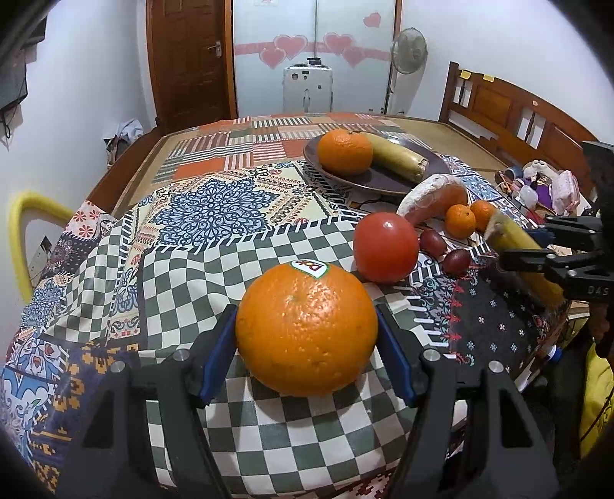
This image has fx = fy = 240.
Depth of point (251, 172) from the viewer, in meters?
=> Somewhere near 0.294 m.
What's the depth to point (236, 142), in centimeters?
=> I'd estimate 86.5 cm.
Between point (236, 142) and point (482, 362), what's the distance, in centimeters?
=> Somewhere around 99.4 cm.
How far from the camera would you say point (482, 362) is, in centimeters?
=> Looks like 11.3 cm.
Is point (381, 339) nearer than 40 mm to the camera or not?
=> no
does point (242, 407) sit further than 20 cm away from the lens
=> no
